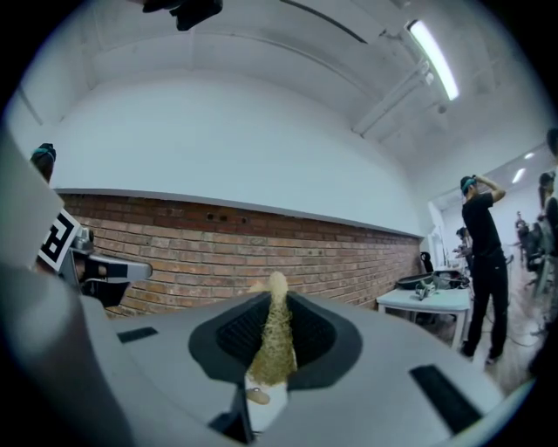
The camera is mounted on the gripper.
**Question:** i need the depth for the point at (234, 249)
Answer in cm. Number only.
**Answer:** 70.1

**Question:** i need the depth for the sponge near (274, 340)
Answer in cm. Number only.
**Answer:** 8.3

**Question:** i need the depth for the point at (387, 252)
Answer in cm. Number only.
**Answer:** 126.4

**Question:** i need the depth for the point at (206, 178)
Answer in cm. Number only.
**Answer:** 59.9

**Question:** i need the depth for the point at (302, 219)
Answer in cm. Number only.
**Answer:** 91.5

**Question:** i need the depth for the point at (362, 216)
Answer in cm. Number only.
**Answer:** 98.4

